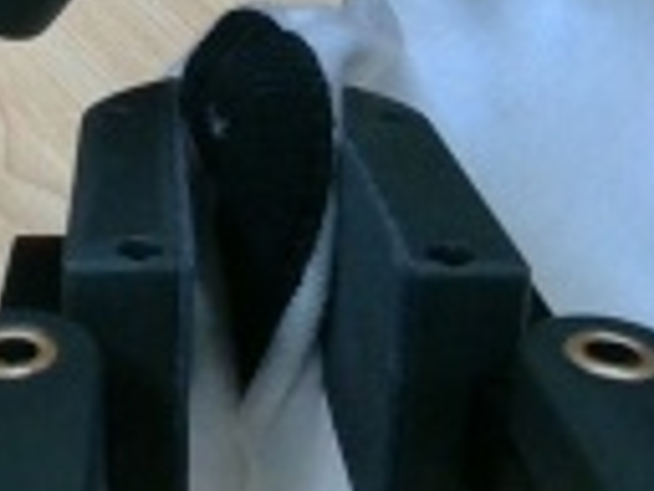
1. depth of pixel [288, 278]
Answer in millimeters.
118 mm.
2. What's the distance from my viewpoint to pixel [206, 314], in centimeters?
Its depth is about 11.6 cm.
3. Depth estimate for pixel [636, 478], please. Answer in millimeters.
Maybe 79 mm.
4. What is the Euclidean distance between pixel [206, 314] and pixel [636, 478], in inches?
About 2.0 in.
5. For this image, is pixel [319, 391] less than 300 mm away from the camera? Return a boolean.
True
